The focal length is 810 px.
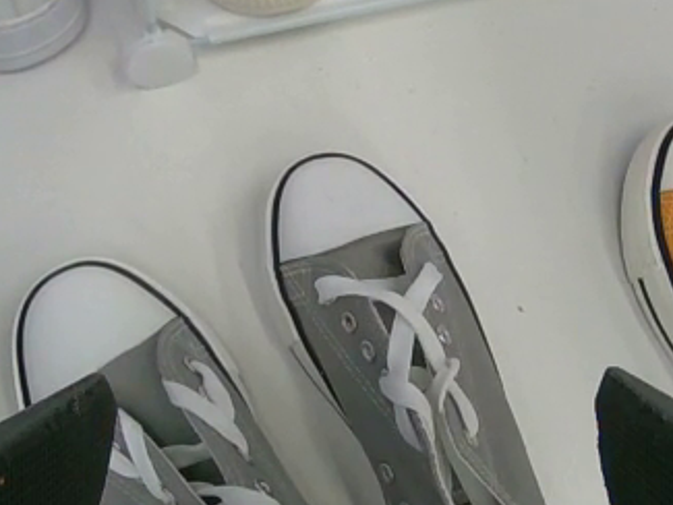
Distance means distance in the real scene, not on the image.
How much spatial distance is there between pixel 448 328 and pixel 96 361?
14.7 centimetres

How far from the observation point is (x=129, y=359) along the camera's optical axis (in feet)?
1.098

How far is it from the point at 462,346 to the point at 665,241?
0.128m

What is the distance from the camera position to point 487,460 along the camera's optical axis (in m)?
0.311

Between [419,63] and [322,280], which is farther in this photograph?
[419,63]

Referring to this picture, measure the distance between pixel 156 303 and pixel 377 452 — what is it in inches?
4.53

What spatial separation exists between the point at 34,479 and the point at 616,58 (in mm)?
444

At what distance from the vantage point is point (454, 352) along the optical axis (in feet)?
1.106

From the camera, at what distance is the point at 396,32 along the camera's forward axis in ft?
1.547

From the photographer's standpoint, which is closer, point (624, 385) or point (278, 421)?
point (624, 385)

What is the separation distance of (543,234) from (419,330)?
13.6cm

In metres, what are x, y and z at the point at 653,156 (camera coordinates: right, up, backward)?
(0.162, 0.049, -0.411)

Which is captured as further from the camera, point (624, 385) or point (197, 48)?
point (197, 48)

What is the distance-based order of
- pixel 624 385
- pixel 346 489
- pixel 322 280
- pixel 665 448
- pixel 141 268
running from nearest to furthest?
pixel 665 448
pixel 624 385
pixel 322 280
pixel 346 489
pixel 141 268

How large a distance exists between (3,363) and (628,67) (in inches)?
14.82

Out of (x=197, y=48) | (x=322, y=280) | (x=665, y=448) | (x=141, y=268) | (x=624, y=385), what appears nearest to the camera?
(x=665, y=448)

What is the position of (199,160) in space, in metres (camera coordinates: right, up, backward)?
(-0.071, 0.048, -0.427)

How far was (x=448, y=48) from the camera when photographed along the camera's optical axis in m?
0.470

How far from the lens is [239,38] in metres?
0.450

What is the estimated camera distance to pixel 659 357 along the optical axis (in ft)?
1.326

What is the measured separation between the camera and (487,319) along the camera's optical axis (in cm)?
40.4

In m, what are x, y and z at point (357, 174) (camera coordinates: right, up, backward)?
(0.010, 0.036, -0.384)

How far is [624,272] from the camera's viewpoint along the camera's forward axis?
0.422 meters
